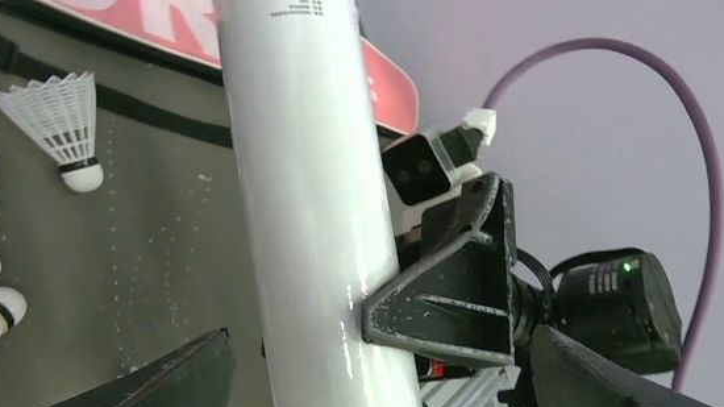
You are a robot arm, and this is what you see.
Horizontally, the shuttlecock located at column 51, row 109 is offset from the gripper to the left.
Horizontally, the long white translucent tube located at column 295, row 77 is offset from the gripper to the left.
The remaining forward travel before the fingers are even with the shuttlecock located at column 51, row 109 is 22.0 cm.
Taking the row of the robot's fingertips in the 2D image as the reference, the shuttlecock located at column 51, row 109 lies above it.
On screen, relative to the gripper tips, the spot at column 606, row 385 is lower.
